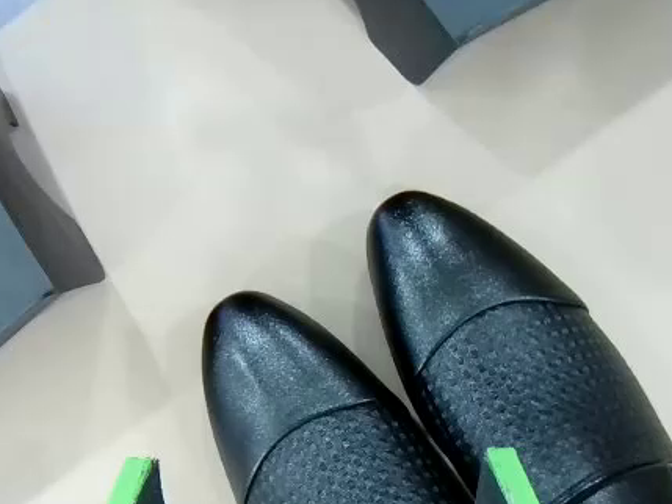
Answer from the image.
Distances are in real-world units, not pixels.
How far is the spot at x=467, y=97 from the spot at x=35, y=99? approximately 24.6 cm
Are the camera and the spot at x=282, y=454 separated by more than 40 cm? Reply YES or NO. NO
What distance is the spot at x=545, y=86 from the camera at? approximately 27.2 cm
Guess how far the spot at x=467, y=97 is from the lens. approximately 27.4 cm
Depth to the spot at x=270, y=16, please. approximately 29.5 cm
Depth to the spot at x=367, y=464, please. approximately 18.7 cm
